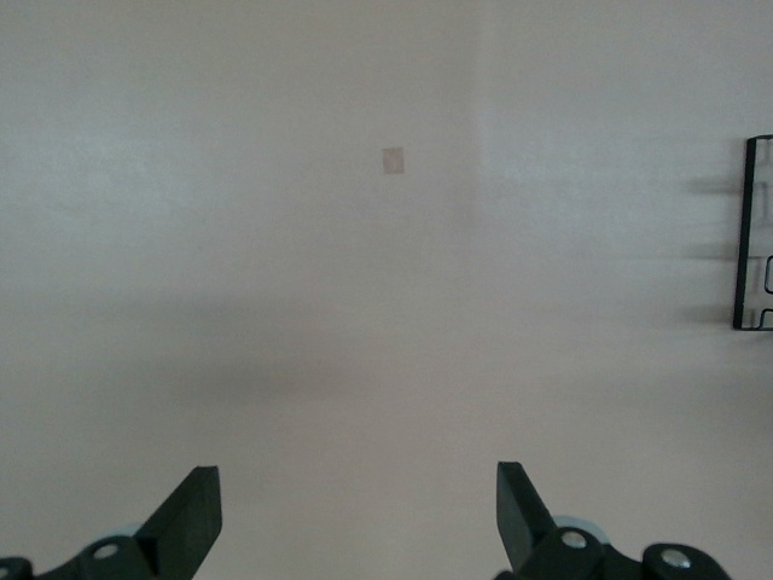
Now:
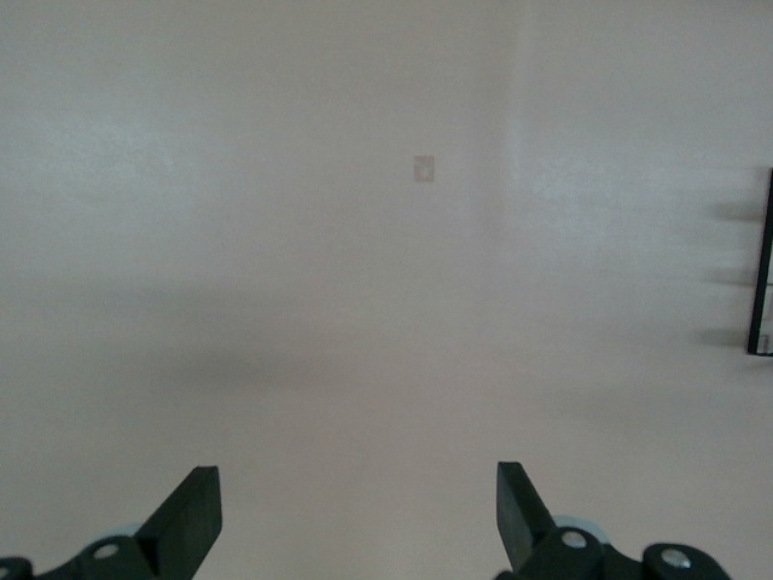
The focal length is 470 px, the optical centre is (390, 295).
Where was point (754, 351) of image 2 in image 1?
[739, 326]
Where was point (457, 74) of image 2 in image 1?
[420, 64]
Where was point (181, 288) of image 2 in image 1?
[161, 292]
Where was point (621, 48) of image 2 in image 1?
[584, 28]
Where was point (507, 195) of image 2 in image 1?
[479, 182]
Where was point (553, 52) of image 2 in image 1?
[516, 36]
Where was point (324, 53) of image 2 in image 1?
[287, 52]
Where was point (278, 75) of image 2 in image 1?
[243, 77]
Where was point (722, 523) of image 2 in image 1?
[719, 503]
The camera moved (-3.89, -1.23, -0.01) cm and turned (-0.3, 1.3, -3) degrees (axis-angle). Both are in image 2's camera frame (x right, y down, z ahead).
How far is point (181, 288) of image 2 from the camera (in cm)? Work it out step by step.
Match in image 1: (161, 292)
Lens distortion: small
Without the rotation = (161, 292) rotated by (0.3, -1.3, 3) degrees = (148, 277)
Disparity in x = 148 - 181 = -33 px
Pixels from centre = 148 - 390 = -242 px
Depth = (focal length * move right - pixels from centre * move ahead) / disparity = (470 * (-3.89) - (-242) * (-0.01)) / (-33) = (-1828.3 - 2.42) / (-33) = -1830.72 / (-33) = 55.5 cm
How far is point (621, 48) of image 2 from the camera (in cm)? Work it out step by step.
Match in image 1: (584, 28)
Lens distortion: small
Without the rotation = (584, 28) rotated by (0.3, -1.3, 3) degrees = (586, 37)
Disparity in x = 586 - 621 = -35 px
Pixels from centre = 586 - 390 = 196 px
Depth = (focal length * move right - pixels from centre * move ahead) / disparity = (470 * (-3.89) - 196 * (-0.01)) / (-35) = (-1828.3 - (-1.96)) / (-35) = -1826.34 / (-35) = 52.2 cm
